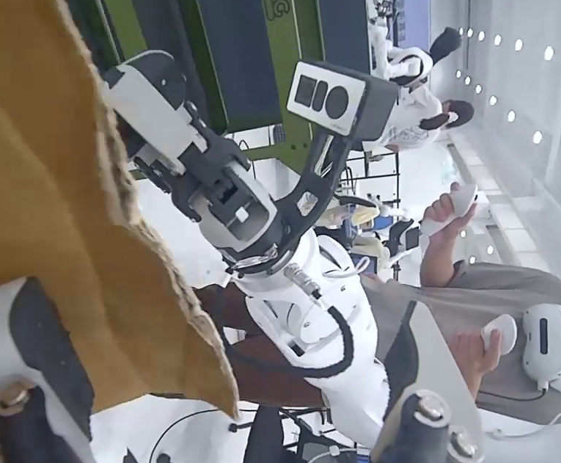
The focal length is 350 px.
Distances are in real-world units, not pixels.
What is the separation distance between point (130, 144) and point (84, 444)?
0.16 metres

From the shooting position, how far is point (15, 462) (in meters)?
0.05

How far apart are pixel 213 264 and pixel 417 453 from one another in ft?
6.07

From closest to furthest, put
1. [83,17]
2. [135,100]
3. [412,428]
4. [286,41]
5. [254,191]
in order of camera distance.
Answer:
1. [412,428]
2. [135,100]
3. [254,191]
4. [286,41]
5. [83,17]

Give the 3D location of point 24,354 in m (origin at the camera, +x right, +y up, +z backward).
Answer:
(-0.062, -0.029, -0.074)

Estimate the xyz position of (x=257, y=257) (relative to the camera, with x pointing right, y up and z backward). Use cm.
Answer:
(-1.6, -1.9, -25.7)

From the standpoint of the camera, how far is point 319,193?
27.0 centimetres

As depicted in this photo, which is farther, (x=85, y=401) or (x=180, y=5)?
(x=180, y=5)

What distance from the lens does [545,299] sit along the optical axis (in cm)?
79.9

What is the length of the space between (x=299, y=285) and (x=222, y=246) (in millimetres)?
77

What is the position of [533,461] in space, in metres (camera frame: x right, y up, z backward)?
(0.300, -0.266, -0.395)

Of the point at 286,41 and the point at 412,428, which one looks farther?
the point at 286,41

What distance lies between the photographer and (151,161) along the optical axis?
198mm

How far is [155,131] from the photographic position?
0.592 feet

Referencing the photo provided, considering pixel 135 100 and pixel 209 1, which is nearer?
pixel 135 100

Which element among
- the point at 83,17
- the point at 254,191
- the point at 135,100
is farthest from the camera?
the point at 83,17

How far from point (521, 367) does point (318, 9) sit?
0.97 m

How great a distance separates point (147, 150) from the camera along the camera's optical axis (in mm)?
194

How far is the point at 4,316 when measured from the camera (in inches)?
3.03

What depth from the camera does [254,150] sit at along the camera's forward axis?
2.827ft

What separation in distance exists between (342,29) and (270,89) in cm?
25.8

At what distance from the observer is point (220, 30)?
1074 millimetres

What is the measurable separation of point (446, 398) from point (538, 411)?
0.83m
